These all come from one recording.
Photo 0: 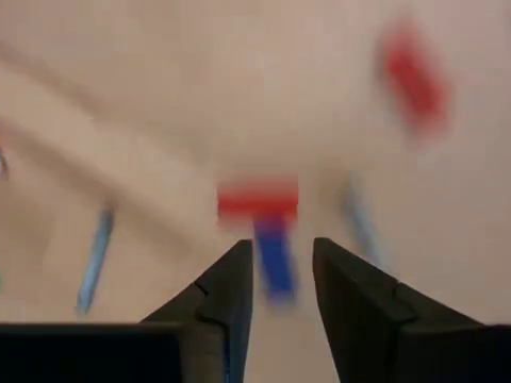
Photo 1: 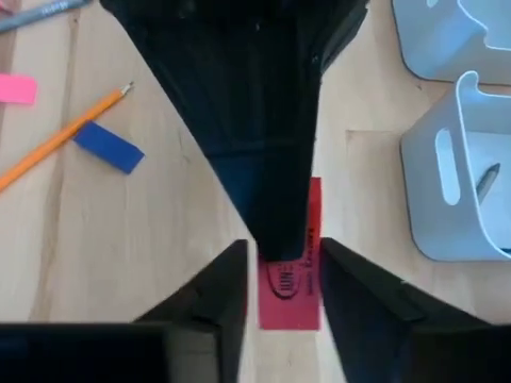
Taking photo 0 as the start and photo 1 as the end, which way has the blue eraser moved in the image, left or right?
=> left
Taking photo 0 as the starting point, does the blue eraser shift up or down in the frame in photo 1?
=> up
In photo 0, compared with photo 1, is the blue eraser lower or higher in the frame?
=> lower
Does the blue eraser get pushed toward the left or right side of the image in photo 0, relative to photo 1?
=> right
